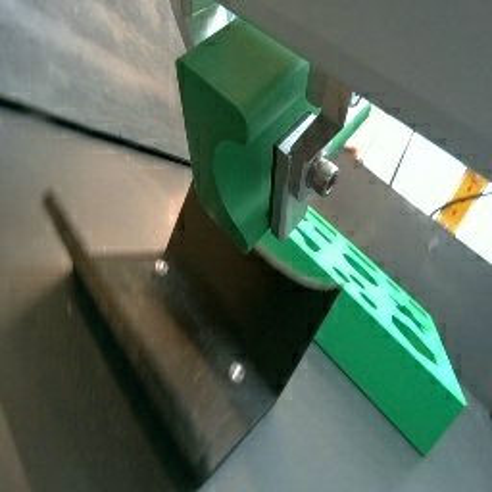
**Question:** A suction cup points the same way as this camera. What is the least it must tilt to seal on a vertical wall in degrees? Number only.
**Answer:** 18

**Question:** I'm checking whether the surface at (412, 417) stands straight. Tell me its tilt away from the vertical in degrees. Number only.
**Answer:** 0

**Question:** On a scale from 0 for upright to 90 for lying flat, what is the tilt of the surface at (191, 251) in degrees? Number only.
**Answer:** 1

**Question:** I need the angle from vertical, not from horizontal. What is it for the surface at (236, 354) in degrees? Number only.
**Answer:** 88

